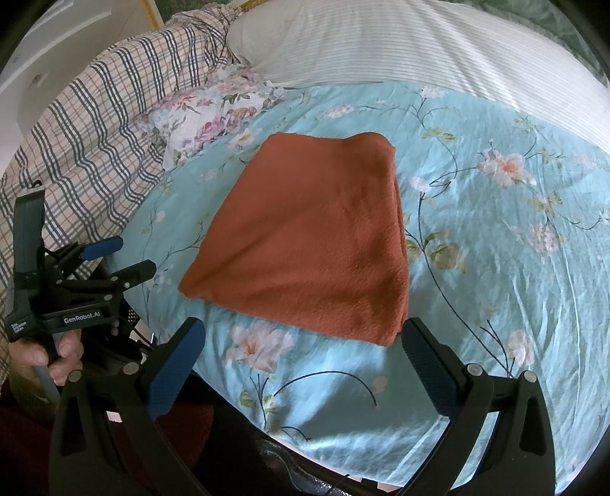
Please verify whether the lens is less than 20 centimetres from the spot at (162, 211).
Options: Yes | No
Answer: No
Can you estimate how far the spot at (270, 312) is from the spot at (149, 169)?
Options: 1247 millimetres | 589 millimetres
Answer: 589 millimetres
